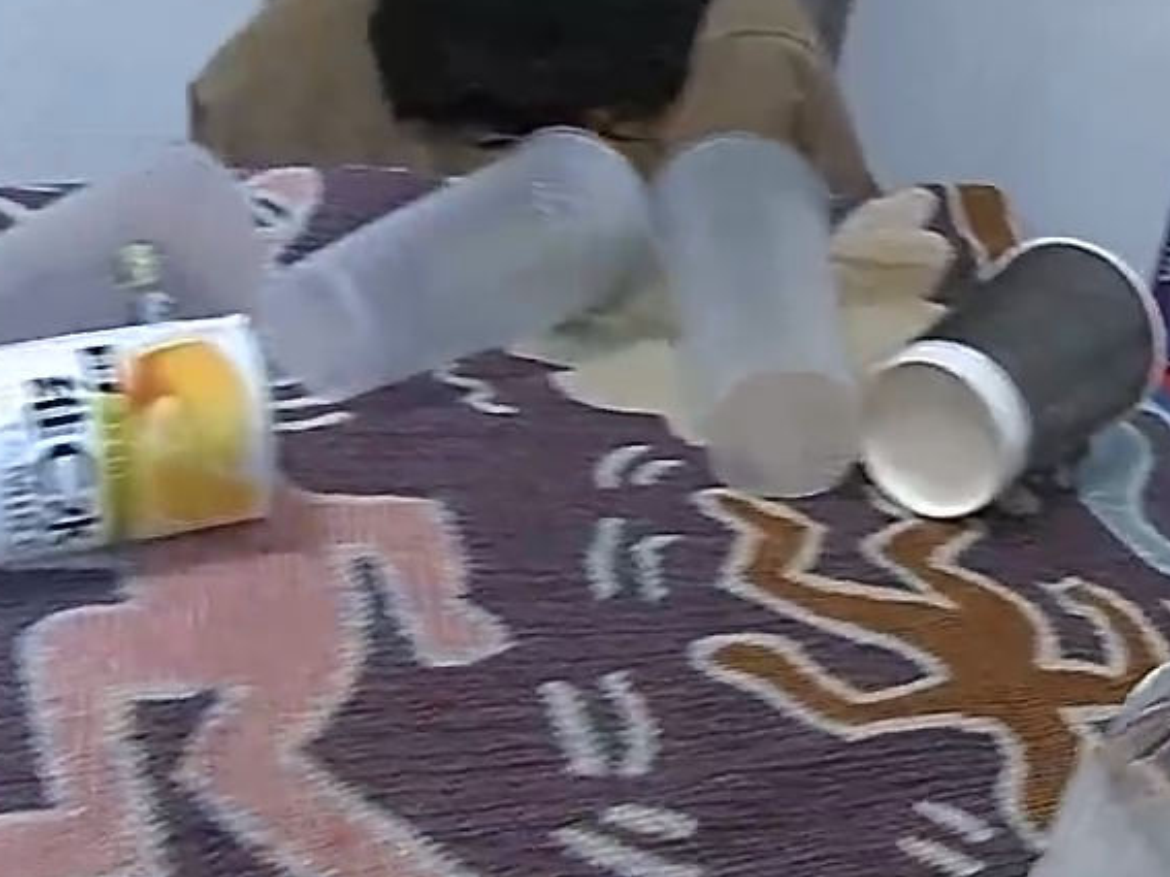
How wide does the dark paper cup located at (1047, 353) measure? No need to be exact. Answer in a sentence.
Measured across, the dark paper cup located at (1047, 353) comes to 7 cm.
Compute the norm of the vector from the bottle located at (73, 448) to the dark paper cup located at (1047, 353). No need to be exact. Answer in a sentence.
The bottle located at (73, 448) and the dark paper cup located at (1047, 353) are 34 cm apart.
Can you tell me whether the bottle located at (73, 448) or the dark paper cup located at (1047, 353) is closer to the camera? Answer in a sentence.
Of the two, the bottle located at (73, 448) and the dark paper cup located at (1047, 353), the one nearest the camera is the bottle.
